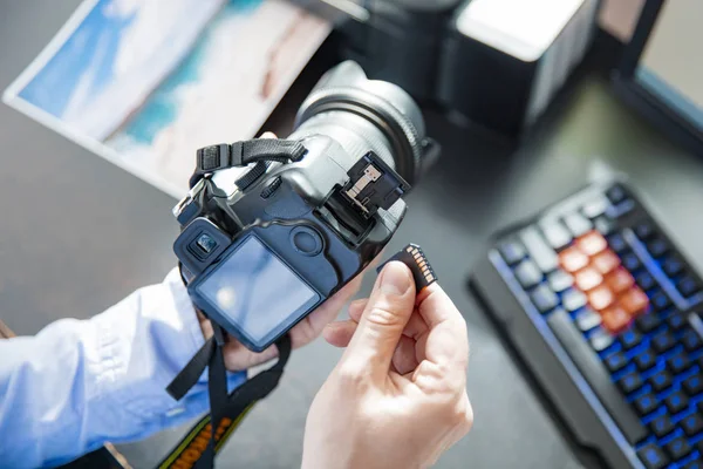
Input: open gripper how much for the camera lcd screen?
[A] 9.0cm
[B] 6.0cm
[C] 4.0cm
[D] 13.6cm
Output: B
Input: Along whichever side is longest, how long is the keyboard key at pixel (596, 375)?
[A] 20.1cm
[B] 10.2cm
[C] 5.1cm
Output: B
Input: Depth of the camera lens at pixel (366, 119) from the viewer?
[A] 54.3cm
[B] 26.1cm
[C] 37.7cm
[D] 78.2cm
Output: D
